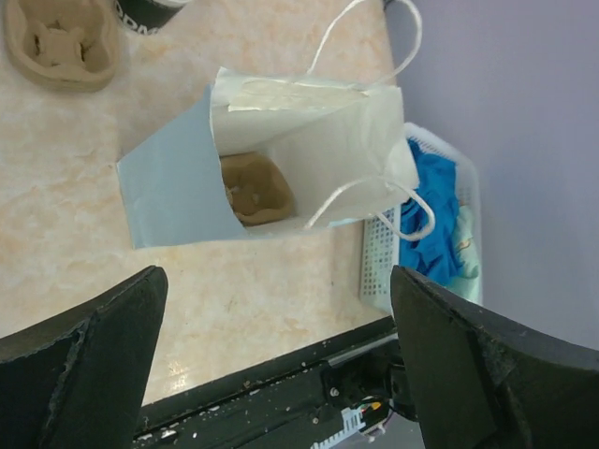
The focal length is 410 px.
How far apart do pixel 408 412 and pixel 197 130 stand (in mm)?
500

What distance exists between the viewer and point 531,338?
86mm

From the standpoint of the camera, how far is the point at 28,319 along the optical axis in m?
0.41

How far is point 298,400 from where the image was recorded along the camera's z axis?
0.61m

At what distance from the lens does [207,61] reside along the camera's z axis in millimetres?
590

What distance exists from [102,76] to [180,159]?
177 millimetres

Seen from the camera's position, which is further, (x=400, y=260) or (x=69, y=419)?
(x=400, y=260)

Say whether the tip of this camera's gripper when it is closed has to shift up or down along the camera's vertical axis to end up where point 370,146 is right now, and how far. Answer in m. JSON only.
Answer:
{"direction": "up", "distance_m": 0.104}

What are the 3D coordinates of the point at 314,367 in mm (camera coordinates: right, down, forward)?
(23, 226, 640)

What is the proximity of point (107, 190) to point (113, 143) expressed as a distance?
0.06m

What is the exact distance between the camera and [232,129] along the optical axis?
0.42 metres

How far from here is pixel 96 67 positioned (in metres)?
0.44

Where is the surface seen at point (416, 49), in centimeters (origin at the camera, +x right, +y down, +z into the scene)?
(25.5, -38.4, 89.6)

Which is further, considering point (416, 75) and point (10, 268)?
point (416, 75)

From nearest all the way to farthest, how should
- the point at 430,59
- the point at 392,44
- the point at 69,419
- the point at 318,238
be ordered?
1. the point at 69,419
2. the point at 318,238
3. the point at 430,59
4. the point at 392,44

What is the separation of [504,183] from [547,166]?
0.264 ft

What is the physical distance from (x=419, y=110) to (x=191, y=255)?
2.120 ft

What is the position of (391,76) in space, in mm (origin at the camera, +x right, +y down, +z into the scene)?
(196, -318, 877)

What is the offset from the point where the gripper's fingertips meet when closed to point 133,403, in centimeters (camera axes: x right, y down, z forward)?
(-4.0, 3.2, -3.5)

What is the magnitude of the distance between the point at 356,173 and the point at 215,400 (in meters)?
0.35

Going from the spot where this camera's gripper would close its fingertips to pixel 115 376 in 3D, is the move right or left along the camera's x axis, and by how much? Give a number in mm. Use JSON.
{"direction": "left", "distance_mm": 39}

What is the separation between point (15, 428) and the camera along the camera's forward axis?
6.2 centimetres

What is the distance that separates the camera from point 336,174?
0.49 meters

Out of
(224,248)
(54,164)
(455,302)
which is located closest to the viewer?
(455,302)

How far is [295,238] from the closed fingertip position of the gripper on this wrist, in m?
0.50

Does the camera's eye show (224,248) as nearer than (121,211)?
No

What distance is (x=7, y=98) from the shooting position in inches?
16.61
